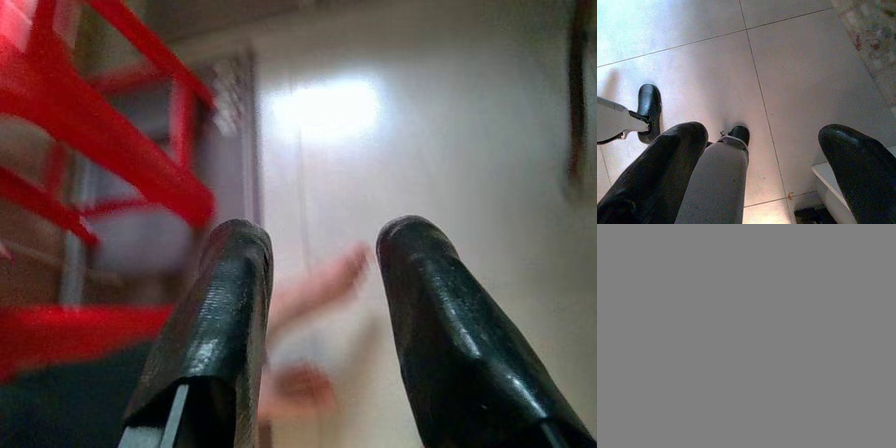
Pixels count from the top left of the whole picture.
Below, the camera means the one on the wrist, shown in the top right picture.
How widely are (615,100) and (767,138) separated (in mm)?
515

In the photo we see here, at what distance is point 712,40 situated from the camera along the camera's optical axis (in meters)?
0.591

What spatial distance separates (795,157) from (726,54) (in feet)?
1.321

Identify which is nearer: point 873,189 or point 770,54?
point 873,189

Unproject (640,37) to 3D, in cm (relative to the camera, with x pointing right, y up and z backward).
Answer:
(-34.1, 23.8, -60.2)

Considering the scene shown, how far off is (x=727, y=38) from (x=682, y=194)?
22.64 inches

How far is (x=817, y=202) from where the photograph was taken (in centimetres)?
63.2

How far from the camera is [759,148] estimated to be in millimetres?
615

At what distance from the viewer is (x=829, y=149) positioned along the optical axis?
0.092m

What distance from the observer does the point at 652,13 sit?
595mm

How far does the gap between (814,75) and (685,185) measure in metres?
0.586

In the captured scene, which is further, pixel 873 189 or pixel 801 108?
pixel 801 108

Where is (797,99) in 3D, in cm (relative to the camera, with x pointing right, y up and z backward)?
(16.1, 3.7, -60.0)

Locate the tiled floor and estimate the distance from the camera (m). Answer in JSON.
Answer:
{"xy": [793, 84], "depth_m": 0.596}

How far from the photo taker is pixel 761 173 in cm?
62.1

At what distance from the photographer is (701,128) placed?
10.2cm

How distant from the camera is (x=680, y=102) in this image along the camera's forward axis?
0.608 meters
